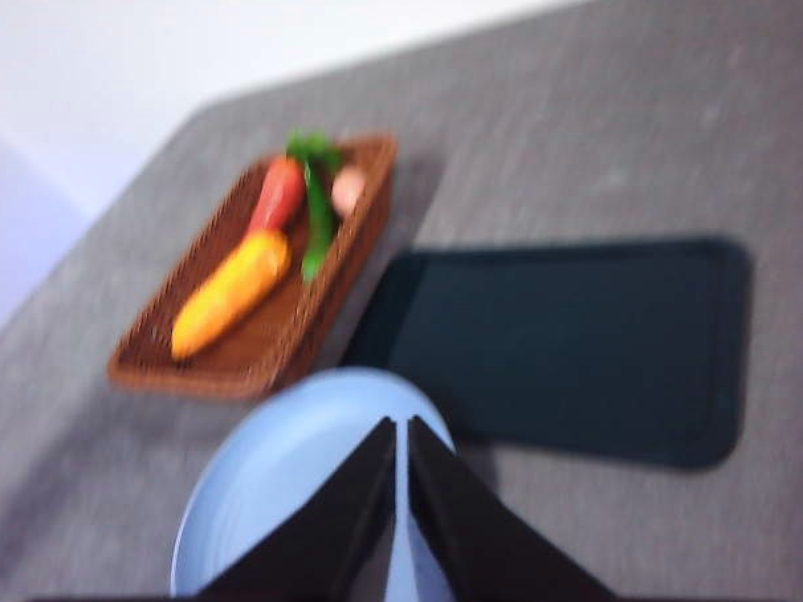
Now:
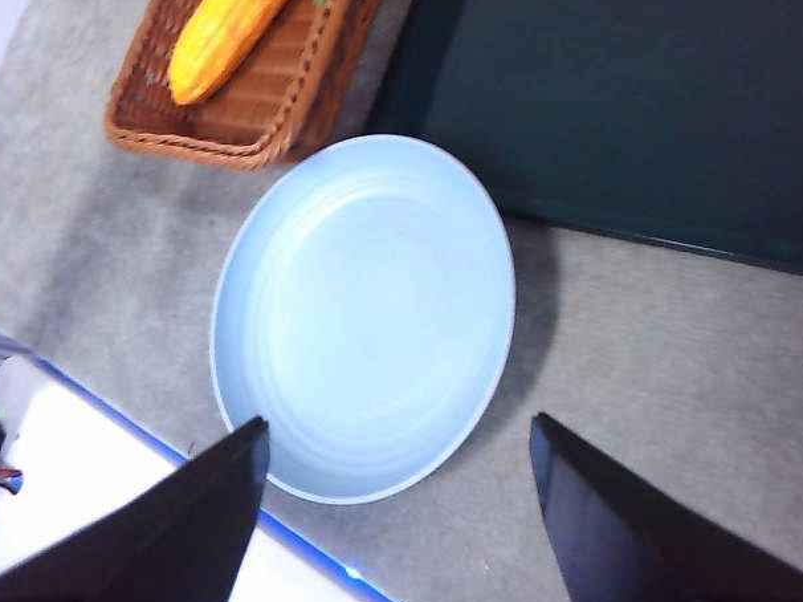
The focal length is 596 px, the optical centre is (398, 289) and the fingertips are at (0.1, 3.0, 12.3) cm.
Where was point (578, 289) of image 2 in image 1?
[514, 493]
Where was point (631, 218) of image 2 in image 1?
[551, 435]
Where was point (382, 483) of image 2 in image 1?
out of view
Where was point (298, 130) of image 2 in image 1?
[284, 368]
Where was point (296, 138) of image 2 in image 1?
[280, 374]
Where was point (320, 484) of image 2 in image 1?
out of view
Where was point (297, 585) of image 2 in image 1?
out of view
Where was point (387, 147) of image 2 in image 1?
[359, 378]
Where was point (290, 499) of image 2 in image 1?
out of view
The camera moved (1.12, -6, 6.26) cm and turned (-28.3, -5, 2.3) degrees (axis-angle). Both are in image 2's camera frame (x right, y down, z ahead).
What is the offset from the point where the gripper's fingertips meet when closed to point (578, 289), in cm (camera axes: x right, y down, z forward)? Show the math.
In image 1: (514, 493)
Lens distortion: small
With the camera's turn undone = (514, 493) rotated by (28.3, 5, -2.3) degrees = (566, 185)
Parallax in y = 185 - 289 = -104 px
Pixels from centre = 185 - 289 = -104 px
Depth = (focal length · move down - pixels from centre · move ahead) / parallax = (596 · (-6) - (-104) · 6.26) / (-104) = (-3576 - (-651.04)) / (-104) = -2924.96 / (-104) = 28.1 cm
Right of the camera = (x - centre x) · depth / focal length = (578 - 398) · 28.1 / 596 = 8.5 cm
Down from the camera = (y - centre y) · depth / focal length = (289 - 289) · 28.1 / 596 = 0.0 cm
Offset = (right, down, depth) - fingertips = (8.5, 0.0, 28.1) - (0.1, 3.0, 12.3) = (8.4, -3.0, 15.8) cm
Is that point where the fingertips would close? no
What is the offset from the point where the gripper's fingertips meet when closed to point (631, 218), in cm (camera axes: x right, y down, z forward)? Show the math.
In image 1: (551, 435)
Lens distortion: small
With the camera's turn undone = (551, 435) rotated by (28.3, 5, -2.3) degrees = (610, 127)
Parallax in y = 127 - 218 = -91 px
Pixels from centre = 127 - 289 = -162 px
Depth = (focal length · move down - pixels from centre · move ahead) / parallax = (596 · (-6) - (-162) · 6.26) / (-91) = (-3576 - (-1014.12)) / (-91) = -2561.88 / (-91) = 28.2 cm
Right of the camera = (x - centre x) · depth / focal length = (631 - 398) · 28.2 / 596 = 11.0 cm
Down from the camera = (y - centre y) · depth / focal length = (218 - 289) · 28.2 / 596 = -3.4 cm
Offset = (right, down, depth) - fingertips = (11.0, -3.4, 28.2) - (0.1, 3.0, 12.3) = (10.9, -6.4, 15.9) cm
Is that point where the fingertips would close? no
